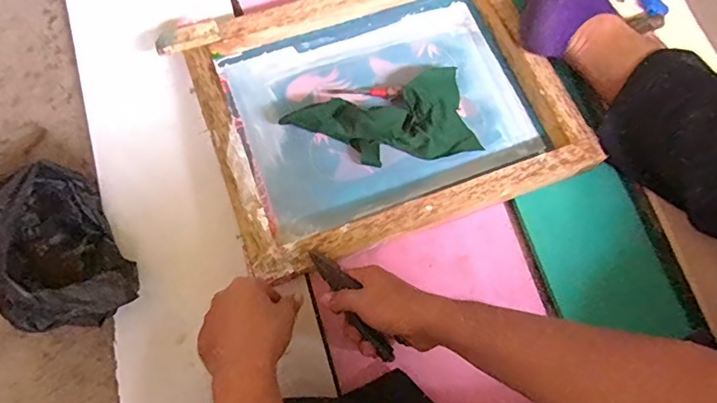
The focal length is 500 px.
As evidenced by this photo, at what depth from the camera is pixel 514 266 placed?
0.64 metres

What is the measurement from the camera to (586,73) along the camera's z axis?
675 mm

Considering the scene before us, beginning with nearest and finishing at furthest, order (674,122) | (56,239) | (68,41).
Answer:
1. (56,239)
2. (674,122)
3. (68,41)

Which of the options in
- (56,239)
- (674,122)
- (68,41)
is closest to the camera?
(56,239)

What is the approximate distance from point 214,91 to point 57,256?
278 millimetres

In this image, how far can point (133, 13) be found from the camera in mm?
712

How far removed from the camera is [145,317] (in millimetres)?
572

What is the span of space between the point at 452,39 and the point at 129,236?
522mm

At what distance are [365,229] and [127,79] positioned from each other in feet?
1.27

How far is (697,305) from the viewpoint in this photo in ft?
2.01

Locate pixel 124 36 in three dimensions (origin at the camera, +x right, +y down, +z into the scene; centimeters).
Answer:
(-33.3, -23.4, 69.5)

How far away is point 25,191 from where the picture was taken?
53.9cm

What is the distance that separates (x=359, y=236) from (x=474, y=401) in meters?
0.22

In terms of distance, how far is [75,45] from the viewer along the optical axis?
68.3cm

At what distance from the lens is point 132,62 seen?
68.2cm

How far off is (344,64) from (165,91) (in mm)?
253

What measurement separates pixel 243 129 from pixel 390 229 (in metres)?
0.24

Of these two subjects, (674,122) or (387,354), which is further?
(674,122)

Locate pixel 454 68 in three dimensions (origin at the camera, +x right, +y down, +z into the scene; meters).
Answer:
(0.130, -0.183, 0.708)

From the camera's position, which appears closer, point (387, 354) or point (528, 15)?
point (387, 354)

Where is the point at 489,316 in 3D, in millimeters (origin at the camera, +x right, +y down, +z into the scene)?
(118, 106, 470)

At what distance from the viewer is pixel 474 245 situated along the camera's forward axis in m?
0.65
